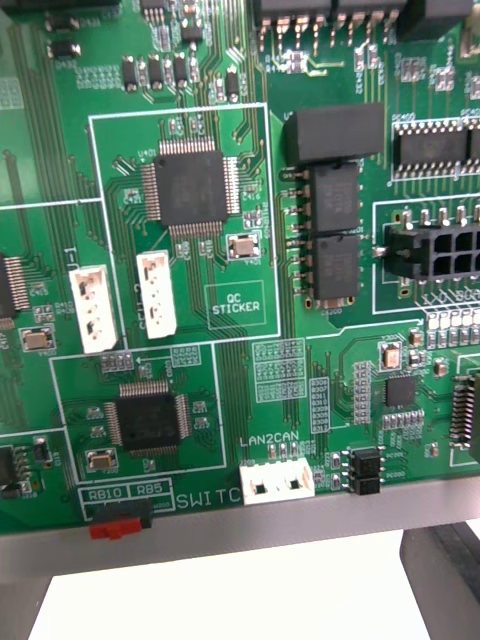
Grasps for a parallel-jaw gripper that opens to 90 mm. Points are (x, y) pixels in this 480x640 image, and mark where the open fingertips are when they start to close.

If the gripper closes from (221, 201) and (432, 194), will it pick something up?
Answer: No

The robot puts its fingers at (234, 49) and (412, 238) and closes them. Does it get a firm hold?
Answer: No

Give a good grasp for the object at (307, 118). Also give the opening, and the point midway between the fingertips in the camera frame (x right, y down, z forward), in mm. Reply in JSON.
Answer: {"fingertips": [[201, 163], [453, 138]], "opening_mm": 37, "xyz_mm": [14, -24, 56]}

